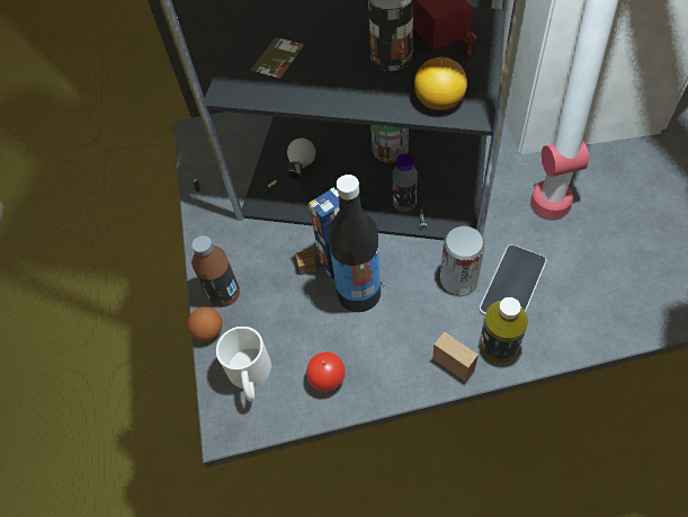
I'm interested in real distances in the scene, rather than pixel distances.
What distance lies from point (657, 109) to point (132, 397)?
168.9 centimetres

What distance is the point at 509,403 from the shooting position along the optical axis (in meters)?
1.963

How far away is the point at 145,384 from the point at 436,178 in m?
1.293

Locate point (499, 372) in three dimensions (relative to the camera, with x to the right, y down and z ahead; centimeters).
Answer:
(24.9, 18.2, 103.1)

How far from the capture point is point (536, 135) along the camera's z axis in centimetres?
123.1

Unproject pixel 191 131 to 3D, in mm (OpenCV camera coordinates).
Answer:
(-320, -269, 1369)

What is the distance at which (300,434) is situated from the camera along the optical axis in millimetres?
1003

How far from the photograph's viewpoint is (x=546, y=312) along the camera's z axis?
108.1 centimetres

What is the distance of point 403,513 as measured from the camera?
1.821m

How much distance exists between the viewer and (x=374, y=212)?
120.9 cm

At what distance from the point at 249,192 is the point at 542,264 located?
0.565 metres

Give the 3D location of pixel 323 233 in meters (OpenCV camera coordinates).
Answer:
(-0.032, -0.040, 1.034)

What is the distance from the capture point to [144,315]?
2.225 meters

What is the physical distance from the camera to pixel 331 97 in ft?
3.218

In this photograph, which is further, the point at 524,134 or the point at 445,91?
the point at 524,134

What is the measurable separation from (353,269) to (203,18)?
0.866 m

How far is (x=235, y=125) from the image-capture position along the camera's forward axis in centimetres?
136.9

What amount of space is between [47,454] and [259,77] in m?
1.507

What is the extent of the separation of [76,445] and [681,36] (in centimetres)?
191.3
